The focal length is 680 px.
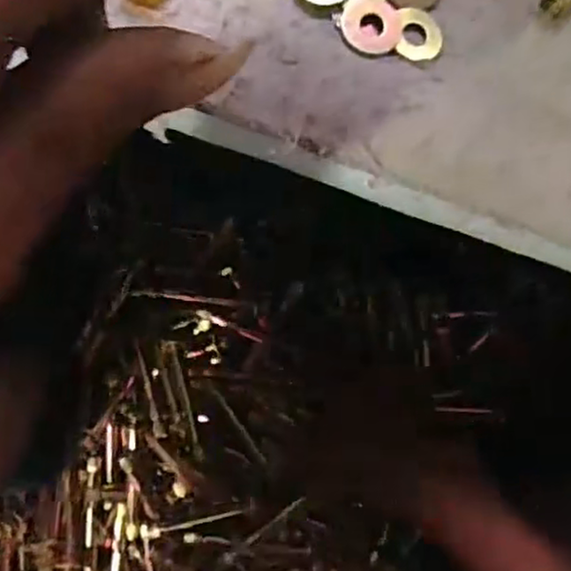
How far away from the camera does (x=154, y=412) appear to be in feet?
1.946

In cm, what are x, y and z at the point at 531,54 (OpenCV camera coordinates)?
(10.3, -9.7, 28.4)

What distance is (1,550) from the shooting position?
60.2 centimetres

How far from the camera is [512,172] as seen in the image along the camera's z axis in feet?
0.880

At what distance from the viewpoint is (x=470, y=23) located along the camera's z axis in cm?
28.3

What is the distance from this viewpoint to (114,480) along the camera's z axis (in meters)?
0.615

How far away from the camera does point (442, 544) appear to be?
61.2 centimetres

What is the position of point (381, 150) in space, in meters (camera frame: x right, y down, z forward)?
(0.038, -0.053, 0.269)

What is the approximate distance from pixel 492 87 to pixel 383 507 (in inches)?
16.75

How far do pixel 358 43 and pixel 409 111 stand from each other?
0.115 ft

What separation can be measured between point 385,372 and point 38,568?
0.352 metres

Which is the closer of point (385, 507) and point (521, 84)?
point (521, 84)

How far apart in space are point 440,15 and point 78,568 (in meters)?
0.545

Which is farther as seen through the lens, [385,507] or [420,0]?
[385,507]

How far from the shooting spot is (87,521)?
61.2 centimetres

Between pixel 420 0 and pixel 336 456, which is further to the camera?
pixel 336 456

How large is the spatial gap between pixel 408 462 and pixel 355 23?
0.440 metres

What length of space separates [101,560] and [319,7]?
52.1cm

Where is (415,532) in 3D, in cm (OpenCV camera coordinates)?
(11.4, 21.7, 60.5)

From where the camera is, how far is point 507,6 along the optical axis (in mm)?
287

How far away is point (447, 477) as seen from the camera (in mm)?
627
